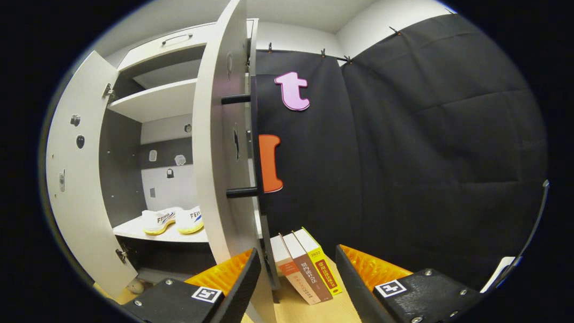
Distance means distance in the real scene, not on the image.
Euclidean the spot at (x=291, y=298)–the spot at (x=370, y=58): 145.2 cm.
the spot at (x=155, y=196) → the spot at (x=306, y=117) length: 85.1 cm.
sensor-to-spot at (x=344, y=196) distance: 88.9 cm.
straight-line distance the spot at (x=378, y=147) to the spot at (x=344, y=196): 35.8 cm.
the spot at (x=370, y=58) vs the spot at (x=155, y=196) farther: The spot at (x=370, y=58).
